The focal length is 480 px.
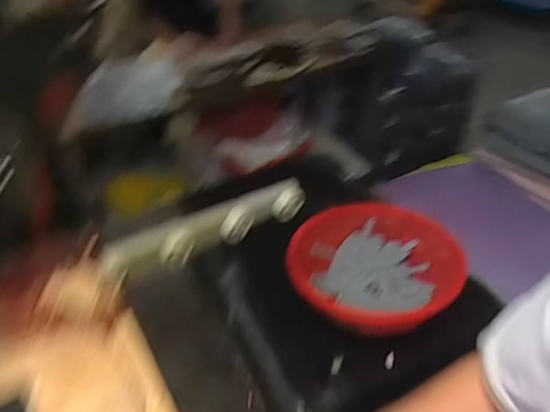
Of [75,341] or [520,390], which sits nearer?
[520,390]

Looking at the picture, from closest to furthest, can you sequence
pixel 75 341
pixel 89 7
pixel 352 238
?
pixel 75 341 < pixel 352 238 < pixel 89 7

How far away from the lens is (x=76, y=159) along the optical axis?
56.48 inches

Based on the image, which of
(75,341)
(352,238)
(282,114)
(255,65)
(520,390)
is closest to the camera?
(520,390)

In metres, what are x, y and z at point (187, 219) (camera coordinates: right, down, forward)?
(-0.139, 0.021, 0.770)

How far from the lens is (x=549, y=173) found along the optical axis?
1.559 metres

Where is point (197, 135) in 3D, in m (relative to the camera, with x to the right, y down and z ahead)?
(-0.275, -0.253, 1.718)

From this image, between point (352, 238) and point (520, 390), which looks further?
point (352, 238)

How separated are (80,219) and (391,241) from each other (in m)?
1.008

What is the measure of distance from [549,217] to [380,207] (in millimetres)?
578

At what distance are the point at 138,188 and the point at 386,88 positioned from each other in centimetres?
98.0

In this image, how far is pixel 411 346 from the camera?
1133mm

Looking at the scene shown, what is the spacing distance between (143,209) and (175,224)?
924mm

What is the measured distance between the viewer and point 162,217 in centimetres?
166.5

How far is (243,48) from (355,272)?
706 mm

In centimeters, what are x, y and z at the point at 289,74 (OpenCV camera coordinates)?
(4.8, -43.7, 159.3)

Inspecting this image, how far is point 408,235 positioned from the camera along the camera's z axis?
4.063ft

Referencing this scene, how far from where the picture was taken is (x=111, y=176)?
1560mm

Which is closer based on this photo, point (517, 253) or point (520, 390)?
point (520, 390)

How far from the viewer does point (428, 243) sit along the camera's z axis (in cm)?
122.2

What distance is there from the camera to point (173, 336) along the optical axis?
1.637 metres

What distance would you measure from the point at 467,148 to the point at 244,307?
4.929ft

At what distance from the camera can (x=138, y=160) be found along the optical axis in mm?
1565
